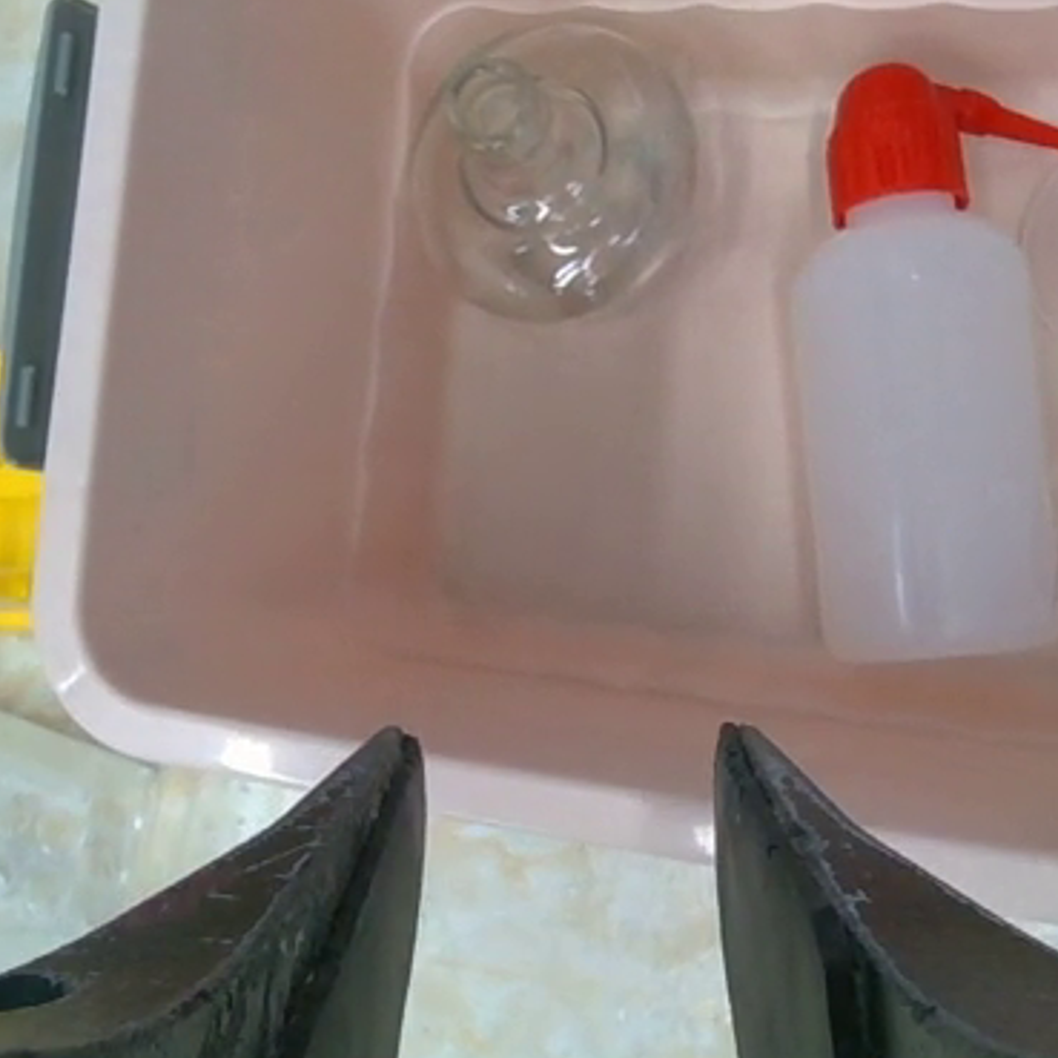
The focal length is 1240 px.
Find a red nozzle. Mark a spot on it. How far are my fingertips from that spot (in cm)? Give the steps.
Where the fingertips would meet: pixel (569, 753), depth ≈ 14.9 cm
Red nozzle: pixel (901, 127), depth ≈ 30.3 cm
Forward = object depth - fingertip depth = 30.3 - 14.9 = 15.4 cm
Right of the fingertips ≈ 7.7 cm
Down from the fingertips ≈ -13.2 cm
Straight-line distance = √(forward² + right² + down²) = √(15.4² + 7.7² + (-13.2)²) = 21.7 cm
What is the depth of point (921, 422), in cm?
29.2
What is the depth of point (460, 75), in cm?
29.9
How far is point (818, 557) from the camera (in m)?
0.315
